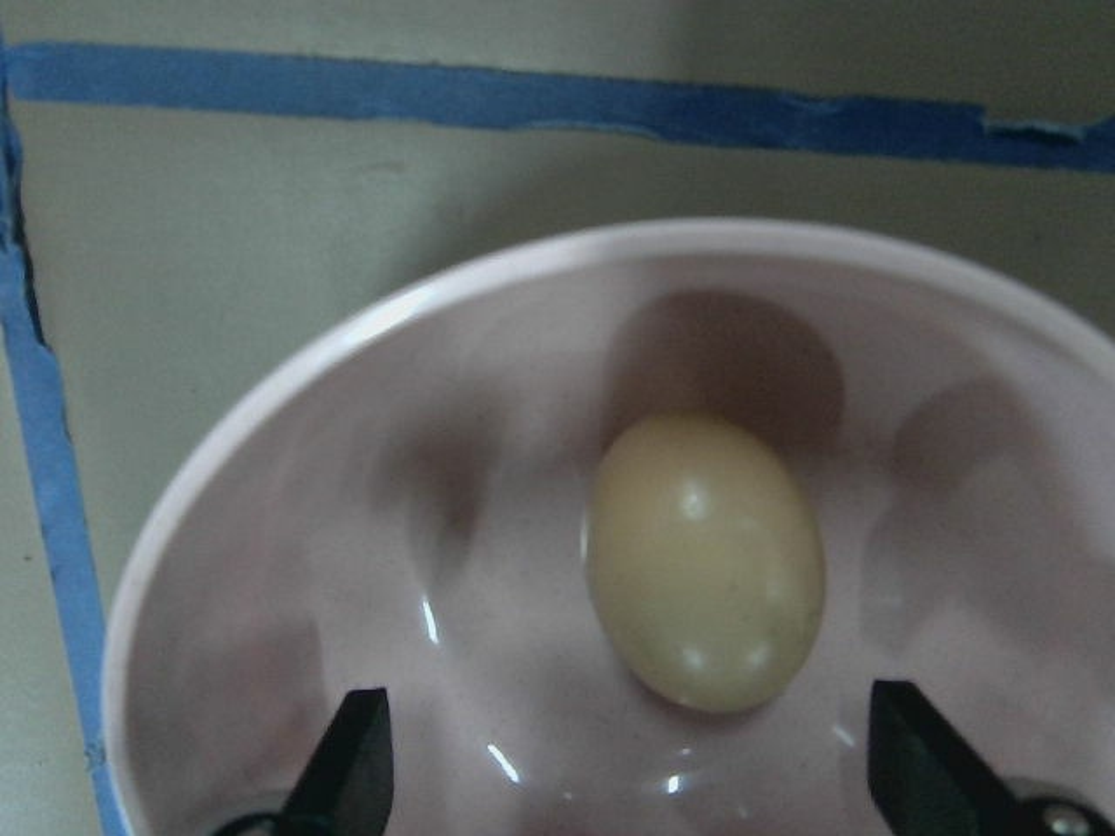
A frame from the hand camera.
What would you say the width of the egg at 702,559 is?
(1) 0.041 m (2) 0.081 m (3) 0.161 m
(1)
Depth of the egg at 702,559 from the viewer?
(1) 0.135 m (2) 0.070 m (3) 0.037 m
(1)
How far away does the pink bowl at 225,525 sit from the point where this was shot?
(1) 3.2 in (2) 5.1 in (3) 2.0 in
(2)
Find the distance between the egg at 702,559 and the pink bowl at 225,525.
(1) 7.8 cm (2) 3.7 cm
(1)
